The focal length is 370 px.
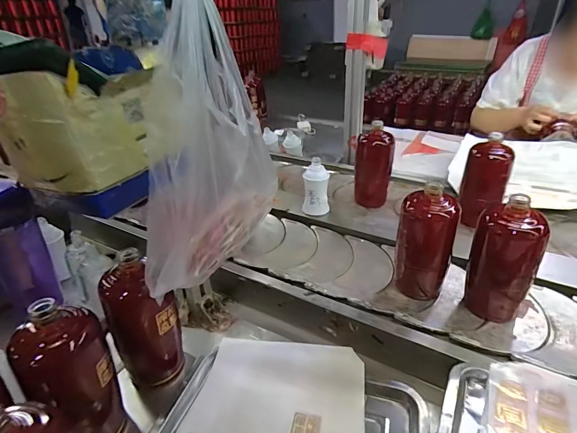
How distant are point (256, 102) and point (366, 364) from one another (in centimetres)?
110.4

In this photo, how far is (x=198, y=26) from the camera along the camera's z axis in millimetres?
350

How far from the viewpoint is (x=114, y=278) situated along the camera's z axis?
0.435 metres

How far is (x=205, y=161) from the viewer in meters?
0.382

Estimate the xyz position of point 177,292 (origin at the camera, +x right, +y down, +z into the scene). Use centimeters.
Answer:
(-17.4, 11.9, 57.6)

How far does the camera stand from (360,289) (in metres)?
0.597

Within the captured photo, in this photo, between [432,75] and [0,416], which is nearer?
[0,416]

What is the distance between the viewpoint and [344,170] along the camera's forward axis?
101.5 centimetres

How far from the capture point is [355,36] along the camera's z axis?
2.931 feet

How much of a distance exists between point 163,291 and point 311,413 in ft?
0.759

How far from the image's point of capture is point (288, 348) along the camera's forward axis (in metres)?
0.507

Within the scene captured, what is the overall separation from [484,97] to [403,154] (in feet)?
1.154

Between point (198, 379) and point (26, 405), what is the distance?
21.4cm

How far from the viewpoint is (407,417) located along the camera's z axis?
43.4 centimetres

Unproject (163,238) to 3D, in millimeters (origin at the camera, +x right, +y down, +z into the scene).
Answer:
(-134, 24, 394)

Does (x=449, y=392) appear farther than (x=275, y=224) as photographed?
No

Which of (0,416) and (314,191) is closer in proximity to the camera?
(0,416)

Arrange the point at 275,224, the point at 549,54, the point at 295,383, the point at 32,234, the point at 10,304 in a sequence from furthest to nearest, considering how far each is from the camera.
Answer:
the point at 549,54 > the point at 275,224 > the point at 10,304 > the point at 32,234 > the point at 295,383

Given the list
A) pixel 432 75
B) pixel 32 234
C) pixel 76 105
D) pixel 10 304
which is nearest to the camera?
pixel 76 105

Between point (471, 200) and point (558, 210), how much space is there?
0.201 m

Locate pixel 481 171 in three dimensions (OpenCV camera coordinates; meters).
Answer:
(0.373, -0.087, 0.709)

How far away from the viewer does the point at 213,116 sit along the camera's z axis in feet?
1.224

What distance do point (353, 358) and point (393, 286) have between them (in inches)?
6.90
